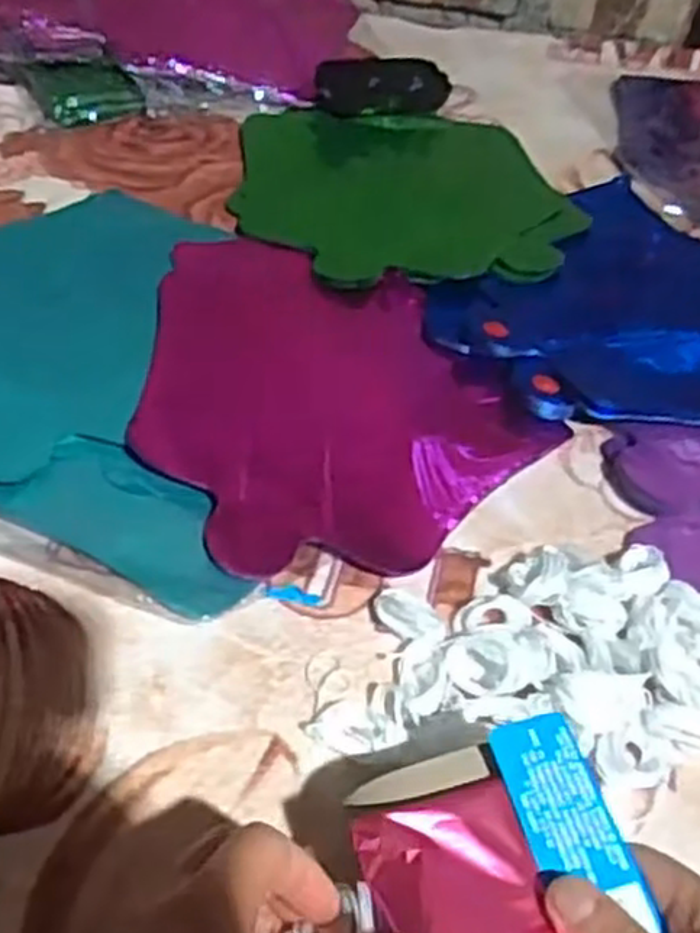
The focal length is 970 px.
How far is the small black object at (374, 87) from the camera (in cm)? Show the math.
Endpoints: (314, 88), (451, 84)
Actual span ≈ 11.1 cm
Apparent span = sqrt((451 - 314)^2 + (88 - 84)^2) = 137 px
Depth = focal length * actual span / apparent span = 970 * 11.1 / 137 = 78.6 cm
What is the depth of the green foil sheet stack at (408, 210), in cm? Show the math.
Endpoints: (231, 194), (590, 221)
Actual span ≈ 25.7 cm
Apparent span = sqrt((590 - 231)^2 + (221 - 194)^2) = 360 px
Depth = focal length * actual span / apparent span = 970 * 25.7 / 360 = 69.2 cm
